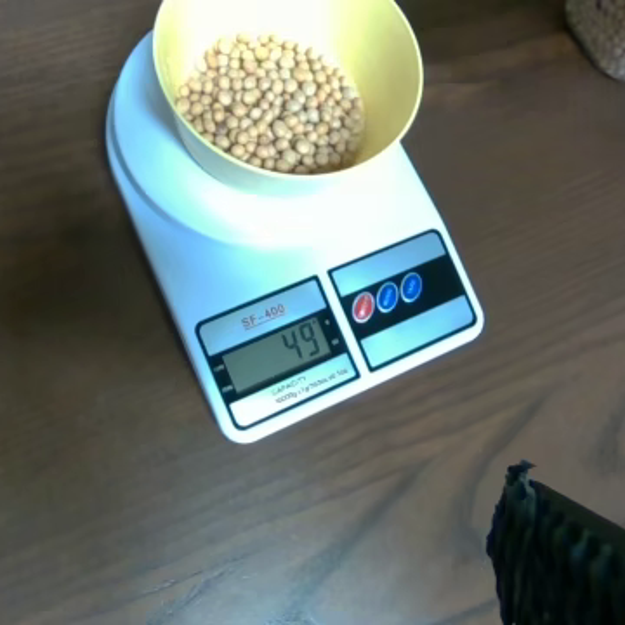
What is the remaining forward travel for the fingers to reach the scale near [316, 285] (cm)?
Approximately 18.7 cm.
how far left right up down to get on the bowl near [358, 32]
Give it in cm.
6.1 cm right and 7.5 cm up to line up with the bowl near [358, 32].
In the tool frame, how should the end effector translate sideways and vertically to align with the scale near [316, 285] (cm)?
In the gripper's frame, pointing the fingers straight at the scale near [316, 285] calls for a shift of 4.1 cm right and 3.9 cm down.
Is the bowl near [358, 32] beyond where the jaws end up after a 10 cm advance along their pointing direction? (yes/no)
yes
